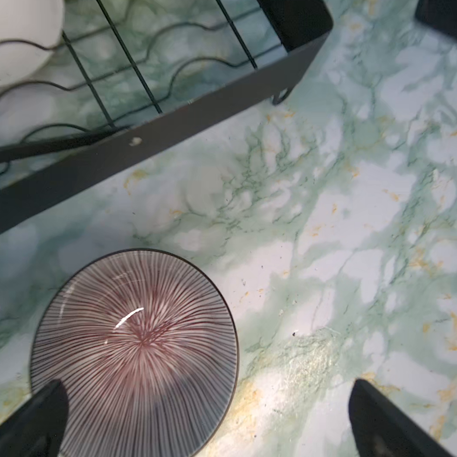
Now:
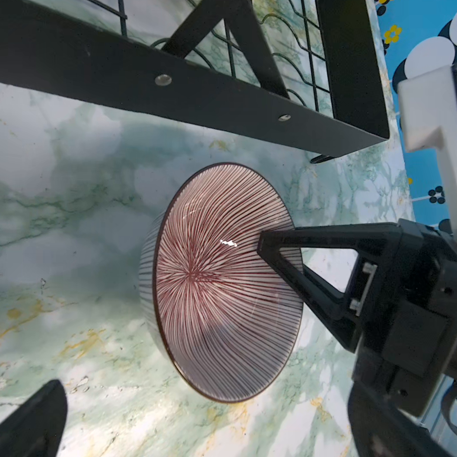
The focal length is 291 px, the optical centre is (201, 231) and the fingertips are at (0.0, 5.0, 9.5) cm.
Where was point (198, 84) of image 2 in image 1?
[10, 199]
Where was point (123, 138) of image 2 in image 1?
[39, 236]
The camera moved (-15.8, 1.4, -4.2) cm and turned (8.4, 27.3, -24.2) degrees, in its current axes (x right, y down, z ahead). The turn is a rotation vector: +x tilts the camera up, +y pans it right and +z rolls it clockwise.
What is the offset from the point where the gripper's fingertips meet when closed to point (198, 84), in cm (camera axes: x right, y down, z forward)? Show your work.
In image 1: (10, 199)
Lens distortion: small
Corrected for the turn = (10, 199) rotated by (-8.4, -27.3, 24.2) degrees = (-240, 75)
Shift in x = -240 - 198 = -438 px
Pixels from centre = -240 - 201 = -441 px
Depth = (focal length × move right - pixels from centre × move ahead) / shift = (291 × (-15.8) - (-441) × (-4.2)) / (-438) = (-4597.8 - 1852.2) / (-438) = -6450 / (-438) = 14.7 cm
Right of the camera ≈ -0.2 cm
Down from the camera ≈ -7.0 cm
From the fingertips = (right, down, depth) - fingertips = (-0.2, -7.0, 14.7) - (0.0, 5.0, 9.5) = (-0.2, -12.0, 5.2) cm
If I closed now, would that point be between the fingertips? no
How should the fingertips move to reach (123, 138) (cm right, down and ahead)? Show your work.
In image 1: (39, 236)
Lens distortion: small
Corrected for the turn = (39, 236) rotated by (-8.4, -27.3, 24.2) degrees = (-217, 149)
Shift in x = -217 - 123 = -340 px
Pixels from centre = -217 - 201 = -418 px
Depth = (focal length × move right - pixels from centre × move ahead) / shift = (291 × (-15.8) - (-418) × (-4.2)) / (-340) = (-4597.8 - 1755.6) / (-340) = -6353.4 / (-340) = 18.7 cm
Right of the camera ≈ -5.0 cm
Down from the camera ≈ -5.6 cm
From the fingertips = (right, down, depth) - fingertips = (-5.0, -5.6, 18.7) - (0.0, 5.0, 9.5) = (-5.0, -10.6, 9.2) cm
If I closed now, would that point be between the fingertips? no
